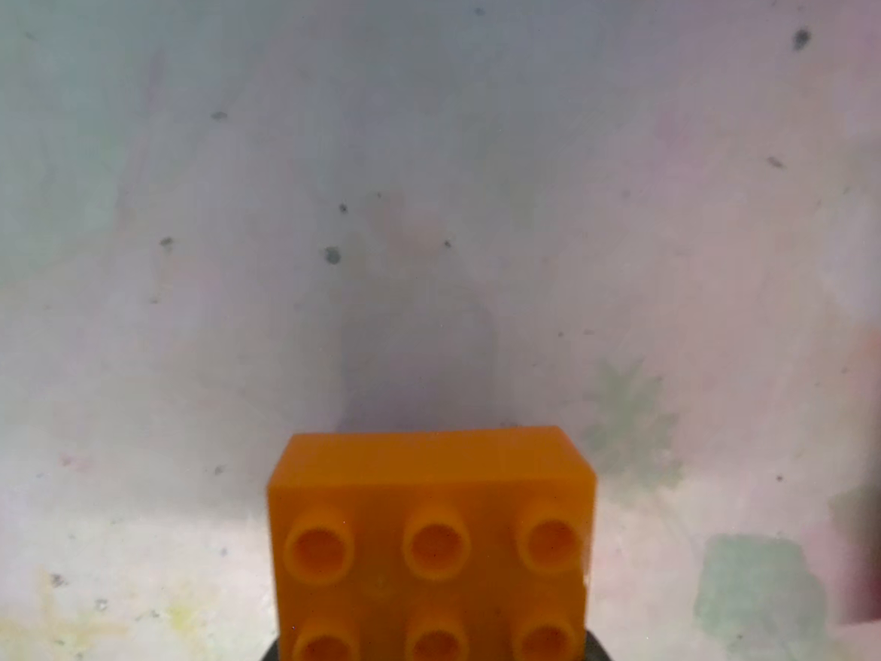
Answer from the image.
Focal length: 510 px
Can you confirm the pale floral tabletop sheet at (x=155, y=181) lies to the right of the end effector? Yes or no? No.
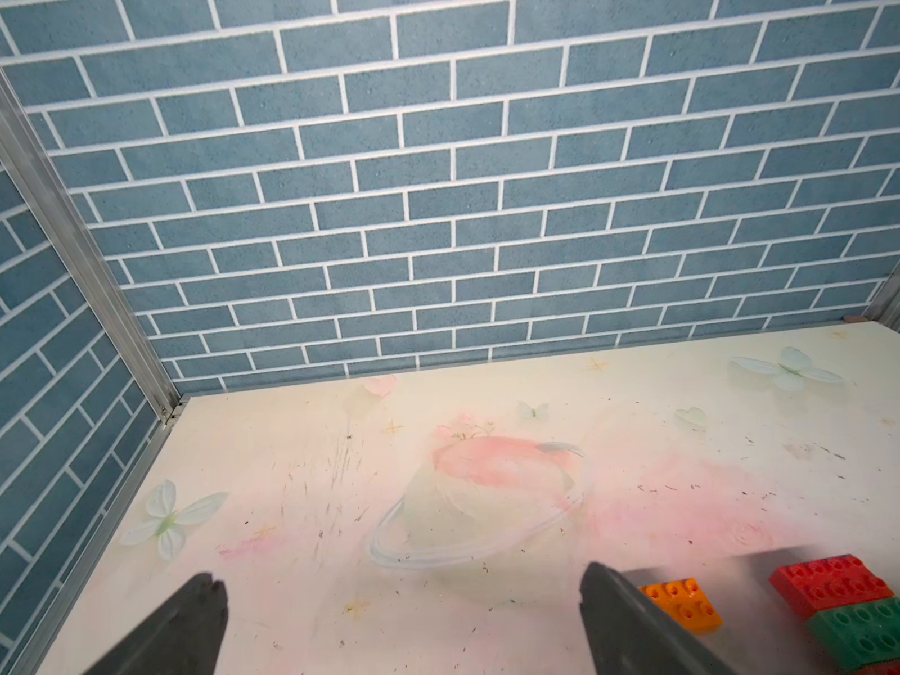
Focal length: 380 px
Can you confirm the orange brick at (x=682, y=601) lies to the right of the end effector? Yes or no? Yes.
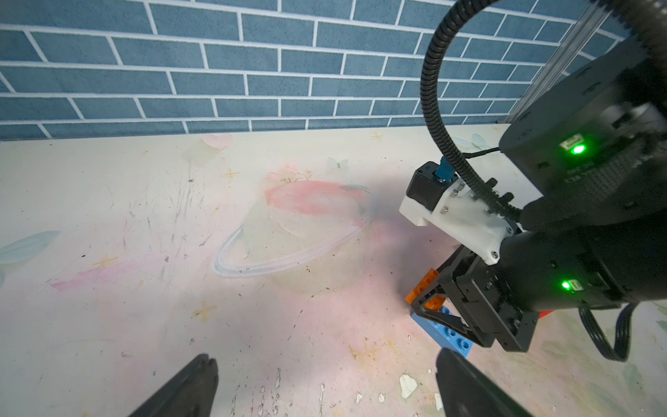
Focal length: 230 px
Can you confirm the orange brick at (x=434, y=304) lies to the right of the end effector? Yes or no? Yes.
